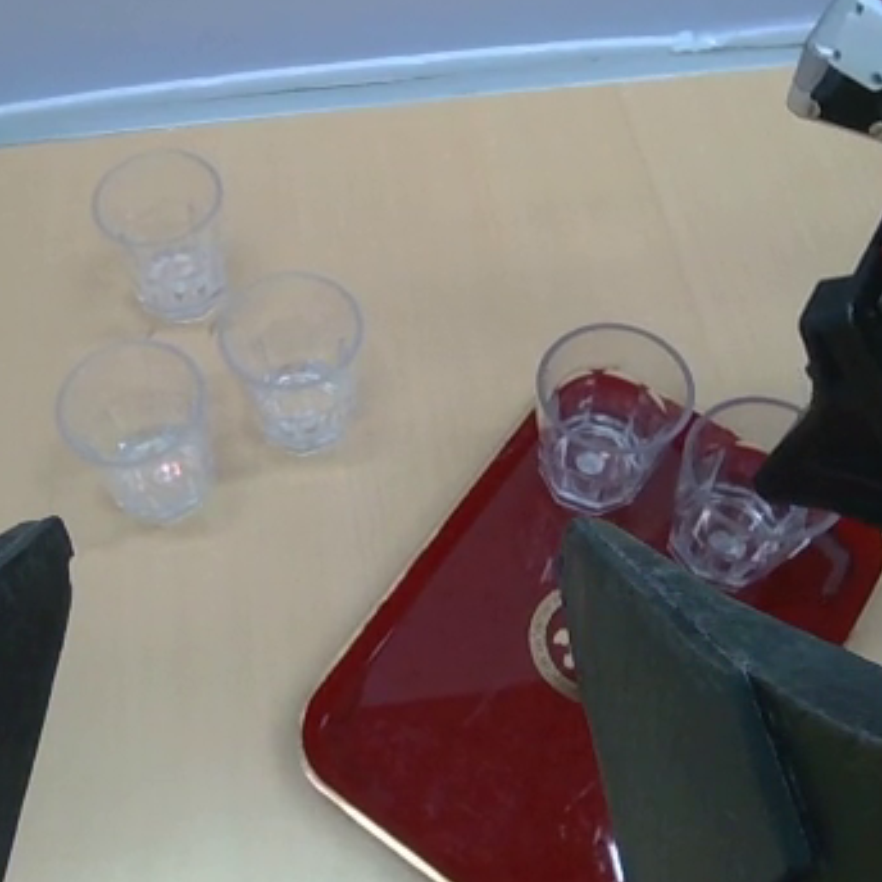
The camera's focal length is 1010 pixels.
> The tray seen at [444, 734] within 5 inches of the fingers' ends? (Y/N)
N
